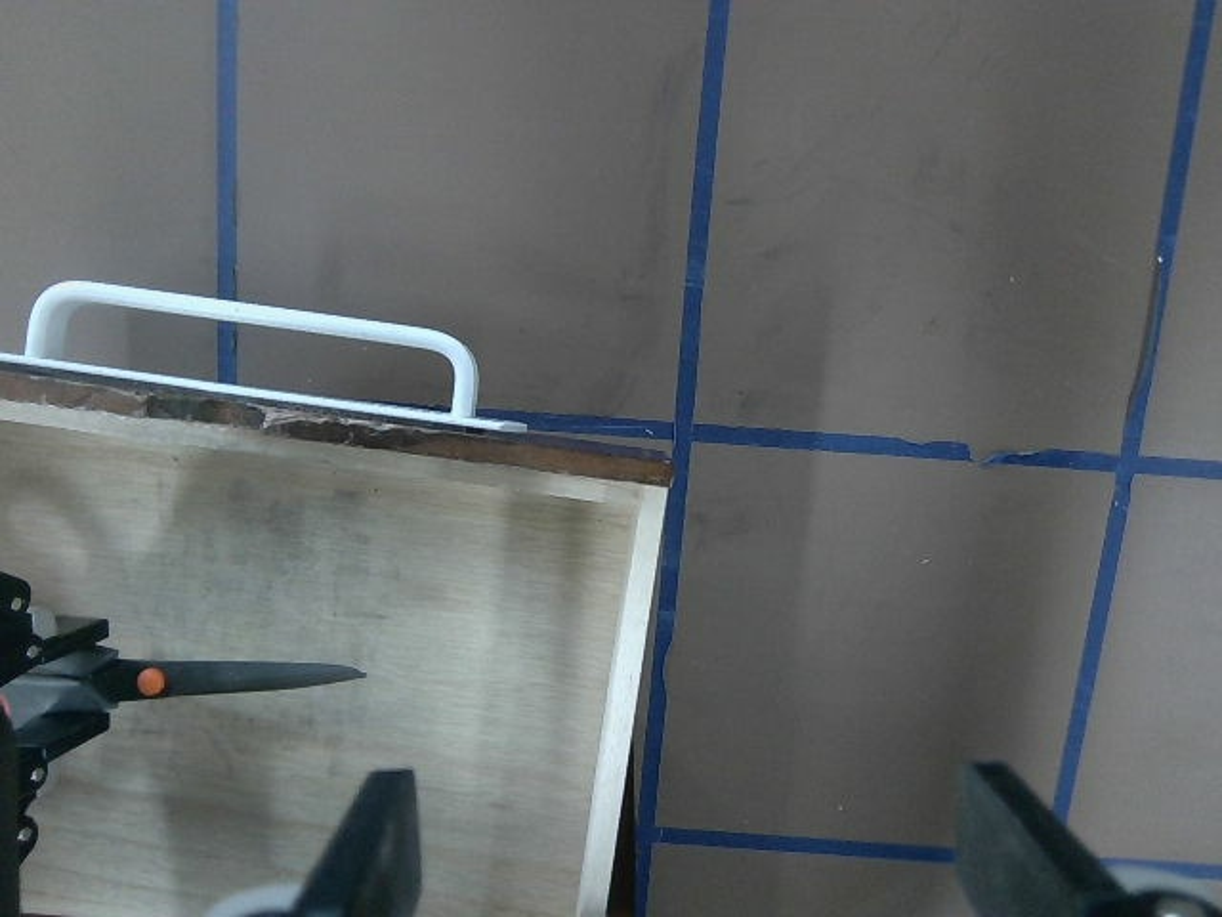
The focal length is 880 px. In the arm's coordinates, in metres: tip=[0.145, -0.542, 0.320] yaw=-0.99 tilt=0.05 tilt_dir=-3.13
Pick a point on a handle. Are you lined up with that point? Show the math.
Handle: pixel (62, 300)
Spot straight below the gripper: (661, 563)
Error right in the image ≈ -0.214 m
Error up in the image ≈ 0.096 m
Image right, in the arm's axes = (cos(yaw), sin(yaw)) = (cos(-0.99), sin(-0.99)) = (0.549, -0.836)
Image up, in the arm's axes = (-sin(yaw), cos(yaw)) = (0.836, 0.549)
Move = error right × image right + error up × image up = -0.214 × (0.549, -0.836) + 0.096 × (0.836, 0.549) = (-0.037, 0.232) m
Target = tip + move = (0.145, -0.542) + (-0.037, 0.232) = (0.108, -0.310) m
Distance to move = √((-0.037)² + 0.232²) = 0.235 m
Lined up (within 0.02 m)? 0.235 ≥ 0.02, so no
